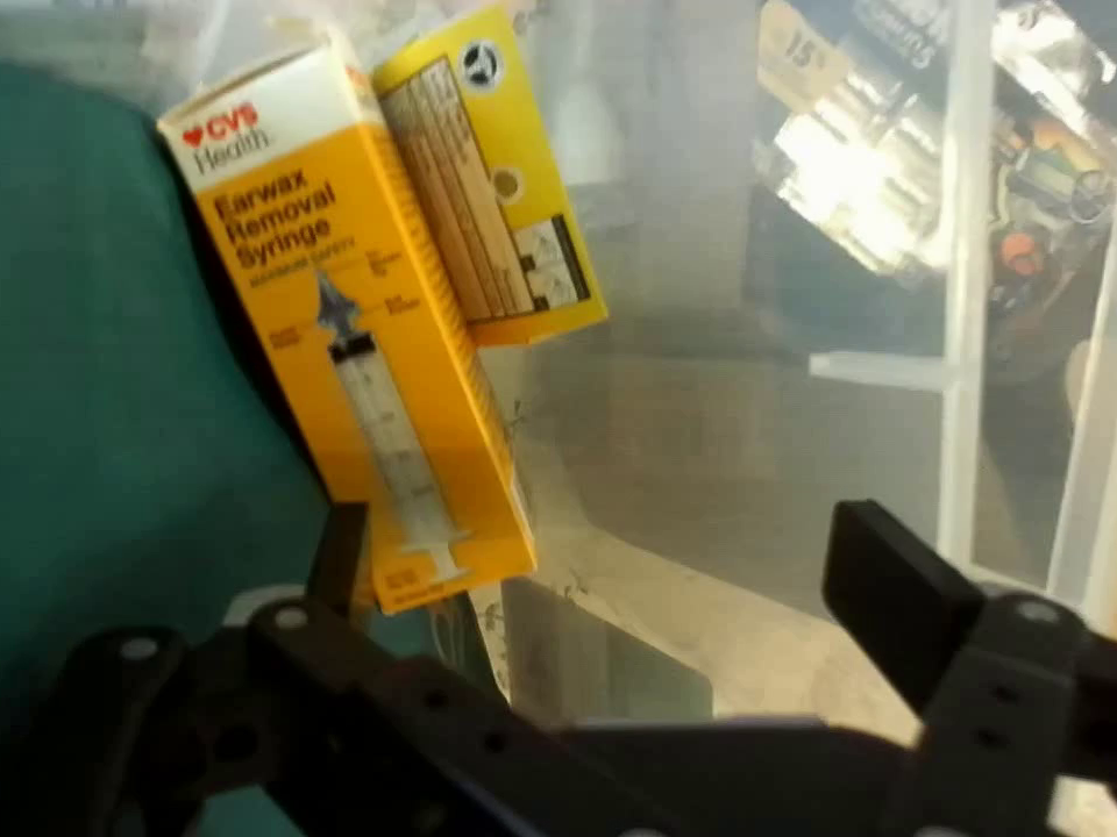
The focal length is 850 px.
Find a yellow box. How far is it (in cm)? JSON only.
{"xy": [280, 141], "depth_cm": 19.1}
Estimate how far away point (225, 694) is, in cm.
11.1
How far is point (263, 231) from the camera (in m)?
0.197
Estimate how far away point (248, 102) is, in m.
0.190
